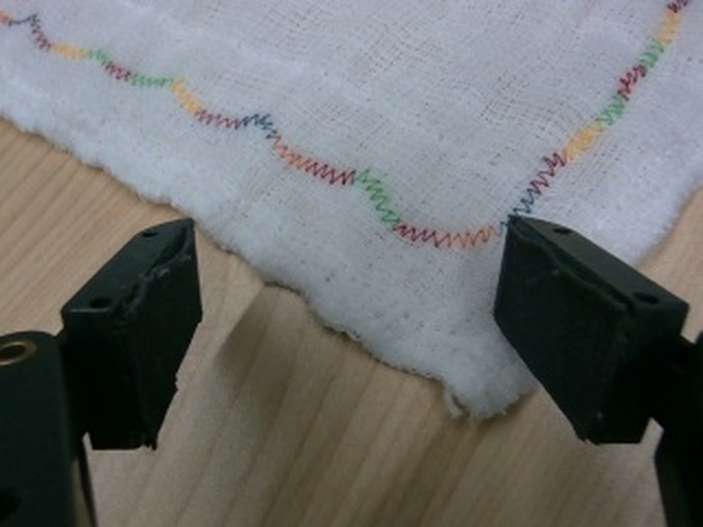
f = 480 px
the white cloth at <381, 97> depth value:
5.1 inches
